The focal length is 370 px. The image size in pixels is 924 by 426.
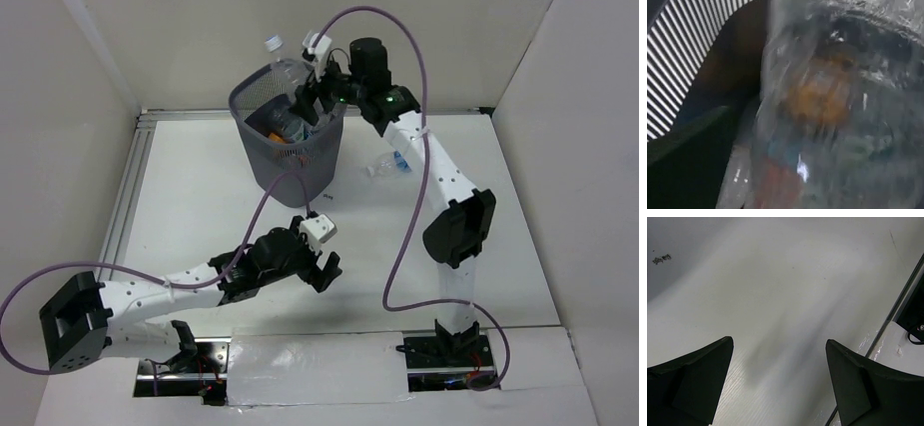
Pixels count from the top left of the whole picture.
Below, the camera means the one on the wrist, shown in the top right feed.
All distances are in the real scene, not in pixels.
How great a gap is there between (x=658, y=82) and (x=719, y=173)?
0.413 feet

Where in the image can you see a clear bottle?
[885, 34]

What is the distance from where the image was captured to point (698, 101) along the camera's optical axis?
317 mm

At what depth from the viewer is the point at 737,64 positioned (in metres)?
0.373

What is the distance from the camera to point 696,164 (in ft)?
0.396

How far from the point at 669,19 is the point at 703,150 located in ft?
0.455

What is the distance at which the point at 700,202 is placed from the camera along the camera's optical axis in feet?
0.413

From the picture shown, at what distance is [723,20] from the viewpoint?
0.306 metres

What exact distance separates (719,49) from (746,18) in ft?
0.115

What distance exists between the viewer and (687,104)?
29.8 cm

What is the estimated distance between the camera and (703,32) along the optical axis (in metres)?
0.288

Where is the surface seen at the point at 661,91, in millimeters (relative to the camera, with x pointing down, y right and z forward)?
(-9, -79, 254)

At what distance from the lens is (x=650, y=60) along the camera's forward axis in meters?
0.233

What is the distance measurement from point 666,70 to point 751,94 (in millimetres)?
193

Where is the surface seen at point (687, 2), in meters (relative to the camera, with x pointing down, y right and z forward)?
(-0.067, -0.063, 0.250)
